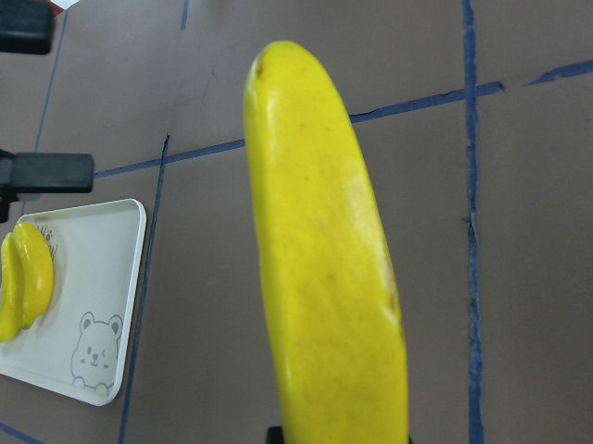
Seen from the camera, the spot at 284,79 lies at a depth of 137 mm.
In this image, the depth of the spot at 233,129 is roughly 519 mm.
The z-distance from the camera to the spot at 251,120 is 134 mm.
Relative to the camera, the spot at 36,225 sits at a depth of 754 mm.
The spot at 535,99 appears at a camera distance of 330 mm.
Relative to the camera, the spot at 131,419 sits at a depth of 508 mm.
